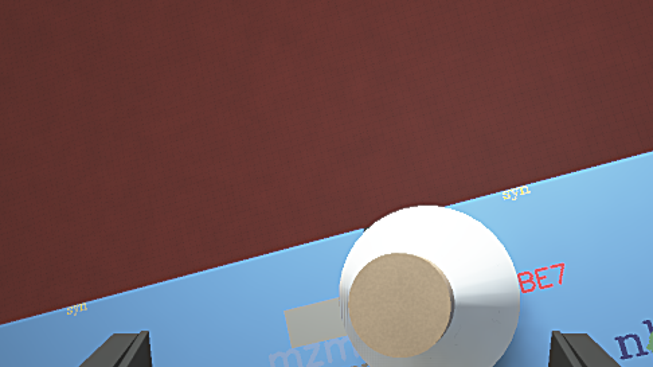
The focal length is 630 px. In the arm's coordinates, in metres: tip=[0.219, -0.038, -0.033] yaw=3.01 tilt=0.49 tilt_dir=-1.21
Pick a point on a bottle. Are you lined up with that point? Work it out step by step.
Bottle: at (422, 299)
Going straight down, the gripper lands at: (368, 340)
Offset right in the image ≈ 0.016 m
Offset up in the image ≈ 0.012 m
Image right, in the arm's axes = (cos(yaw), sin(yaw)) = (cos(3.01), sin(3.01)) = (-0.991, 0.131)
Image up, in the arm's axes = (-sin(yaw), cos(yaw)) = (-0.131, -0.991)
Move = offset right × image right + offset up × image up = 0.016 × (-0.991, 0.131) + 0.012 × (-0.131, -0.991) = (-0.017, -0.010) m
New position = tip + move = (0.219, -0.038) + (-0.017, -0.010) = (0.202, -0.048) m
Length of the move = √((-0.017)² + (-0.010)²) = 0.01972 m
Lined up (within 0.02 m)? 0.01972 < 0.02, so yes
